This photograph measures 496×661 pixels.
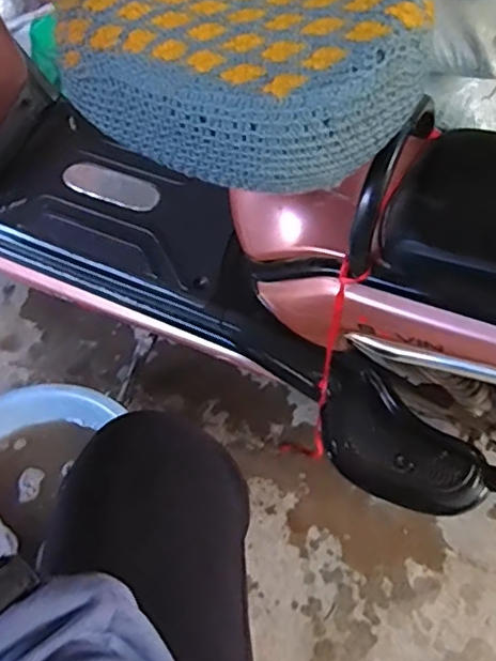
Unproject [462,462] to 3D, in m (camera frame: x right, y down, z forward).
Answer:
(0.239, 0.145, 0.707)

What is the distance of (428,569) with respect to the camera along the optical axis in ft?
2.810

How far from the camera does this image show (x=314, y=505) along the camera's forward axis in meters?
0.920

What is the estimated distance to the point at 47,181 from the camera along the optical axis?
0.898 m

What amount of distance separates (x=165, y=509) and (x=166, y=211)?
18.06 inches

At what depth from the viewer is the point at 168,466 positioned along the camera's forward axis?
51.6 cm

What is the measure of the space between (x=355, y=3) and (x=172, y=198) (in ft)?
1.597

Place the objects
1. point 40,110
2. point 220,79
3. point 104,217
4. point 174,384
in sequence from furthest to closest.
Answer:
point 174,384, point 40,110, point 104,217, point 220,79

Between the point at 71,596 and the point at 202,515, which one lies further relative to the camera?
the point at 202,515

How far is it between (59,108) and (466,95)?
2.164ft

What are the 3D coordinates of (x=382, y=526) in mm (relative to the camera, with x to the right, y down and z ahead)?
(186, 266, 889)

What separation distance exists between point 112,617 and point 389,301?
13.11 inches

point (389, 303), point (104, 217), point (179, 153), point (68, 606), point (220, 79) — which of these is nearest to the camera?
point (68, 606)

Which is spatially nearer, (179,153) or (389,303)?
(179,153)

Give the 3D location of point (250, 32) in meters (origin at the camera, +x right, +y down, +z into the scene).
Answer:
(0.002, -0.205, 0.415)

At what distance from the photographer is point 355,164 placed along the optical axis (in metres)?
0.440

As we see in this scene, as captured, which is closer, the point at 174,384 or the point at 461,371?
the point at 461,371

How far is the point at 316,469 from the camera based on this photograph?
0.943 metres

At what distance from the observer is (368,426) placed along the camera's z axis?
755 millimetres

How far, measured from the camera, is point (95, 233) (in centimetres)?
85.7

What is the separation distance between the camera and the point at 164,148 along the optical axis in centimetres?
47.5

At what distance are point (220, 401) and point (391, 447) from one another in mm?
354

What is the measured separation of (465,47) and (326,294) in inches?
22.40
